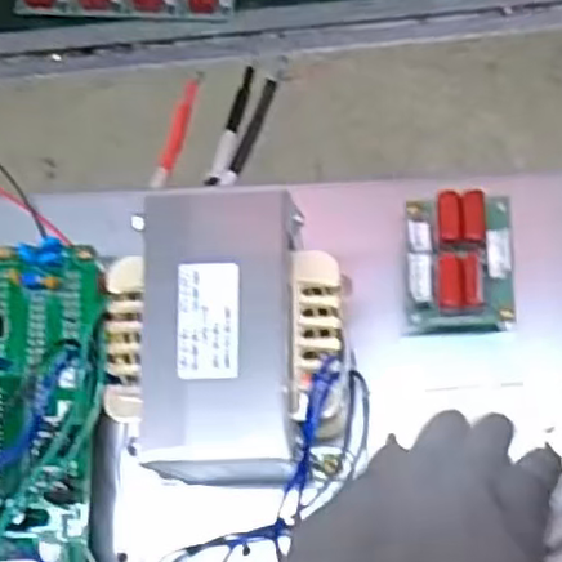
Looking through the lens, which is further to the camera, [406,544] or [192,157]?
[192,157]

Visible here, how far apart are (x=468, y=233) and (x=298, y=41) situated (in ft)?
1.352

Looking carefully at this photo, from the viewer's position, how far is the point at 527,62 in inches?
26.79

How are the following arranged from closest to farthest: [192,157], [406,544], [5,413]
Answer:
[406,544] < [5,413] < [192,157]

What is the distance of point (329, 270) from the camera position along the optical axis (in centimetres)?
31.5

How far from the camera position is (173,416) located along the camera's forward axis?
11.19 inches

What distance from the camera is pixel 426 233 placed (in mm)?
358

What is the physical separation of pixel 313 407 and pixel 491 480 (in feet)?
0.218

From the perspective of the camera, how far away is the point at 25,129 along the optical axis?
72.6 cm

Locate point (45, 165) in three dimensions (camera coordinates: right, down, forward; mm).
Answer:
(-189, -89, 717)

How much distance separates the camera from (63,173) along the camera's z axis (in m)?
0.714

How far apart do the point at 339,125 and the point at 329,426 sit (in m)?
0.386

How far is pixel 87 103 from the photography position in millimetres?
731

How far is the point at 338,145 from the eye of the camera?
0.679 m

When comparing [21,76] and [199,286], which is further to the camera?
[21,76]

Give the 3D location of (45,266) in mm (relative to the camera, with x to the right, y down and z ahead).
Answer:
(-101, -4, 376)

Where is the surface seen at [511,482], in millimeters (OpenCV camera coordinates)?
(78, 68, 272)

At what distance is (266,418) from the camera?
283 mm

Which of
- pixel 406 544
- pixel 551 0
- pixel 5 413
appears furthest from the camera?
pixel 551 0

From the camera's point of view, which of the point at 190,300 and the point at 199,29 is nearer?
the point at 190,300

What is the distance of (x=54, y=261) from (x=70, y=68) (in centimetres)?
40.8

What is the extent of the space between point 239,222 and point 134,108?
1.463 ft
